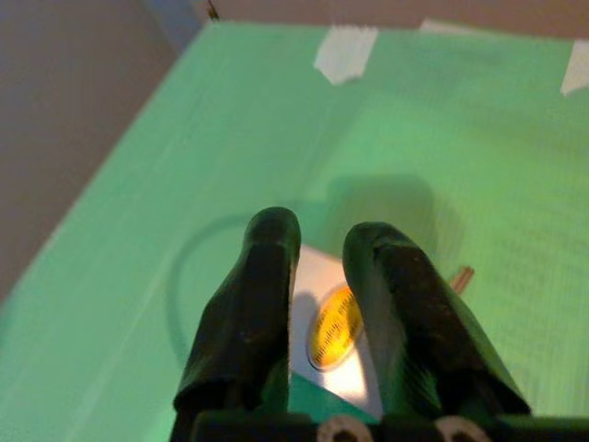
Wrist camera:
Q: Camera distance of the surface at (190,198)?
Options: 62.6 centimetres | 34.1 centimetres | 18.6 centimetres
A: 18.6 centimetres
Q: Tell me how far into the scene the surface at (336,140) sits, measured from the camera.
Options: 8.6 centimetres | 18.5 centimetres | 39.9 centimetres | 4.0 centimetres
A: 18.5 centimetres
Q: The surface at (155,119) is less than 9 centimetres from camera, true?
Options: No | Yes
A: No
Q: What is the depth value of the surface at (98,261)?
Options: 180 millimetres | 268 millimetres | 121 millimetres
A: 180 millimetres
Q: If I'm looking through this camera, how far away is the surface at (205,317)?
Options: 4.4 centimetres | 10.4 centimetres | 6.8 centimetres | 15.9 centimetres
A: 6.8 centimetres
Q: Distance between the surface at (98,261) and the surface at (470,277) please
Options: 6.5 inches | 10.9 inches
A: 6.5 inches
